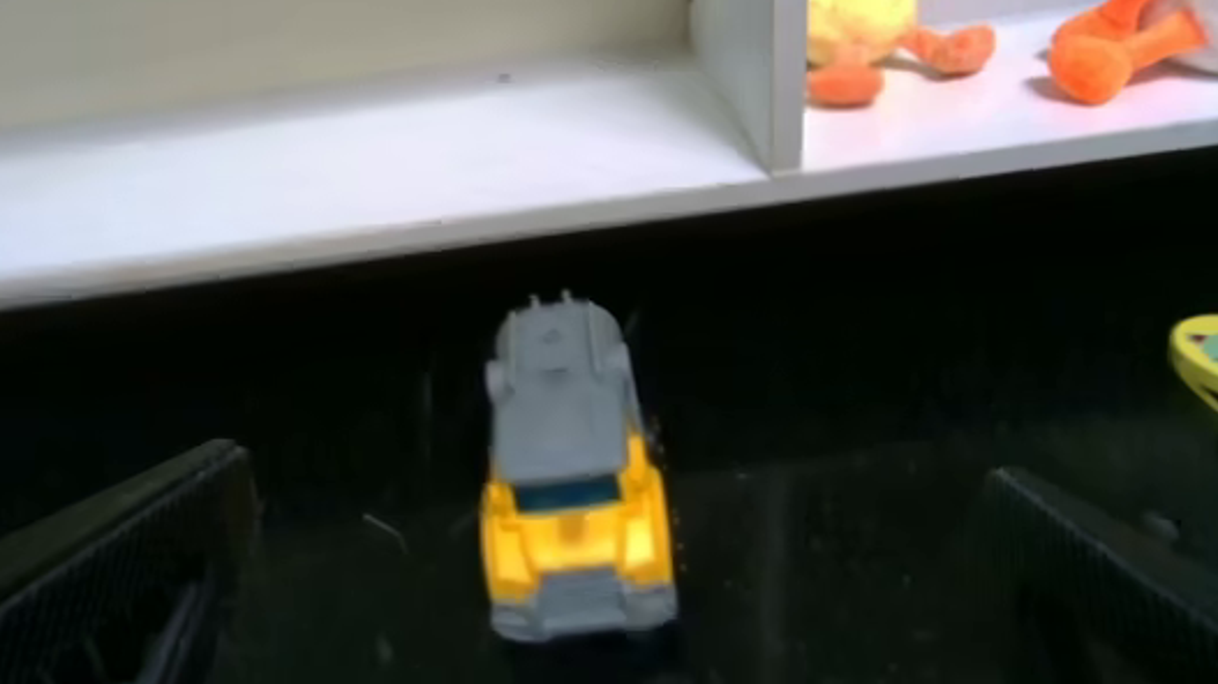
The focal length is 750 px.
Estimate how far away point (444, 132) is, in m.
0.372
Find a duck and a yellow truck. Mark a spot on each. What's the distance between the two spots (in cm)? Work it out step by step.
Duck: at (863, 26), depth ≈ 33.9 cm
Yellow truck: at (576, 528), depth ≈ 22.1 cm
Difference across the image ≈ 22.8 cm
Depth difference = 33.9 - 22.1 = 11.8 cm
Total distance = √(difference across the image² + depth difference²) = √(22.8² + 11.8²) = 25.7 cm
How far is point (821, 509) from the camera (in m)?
0.274
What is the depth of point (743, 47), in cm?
31.1
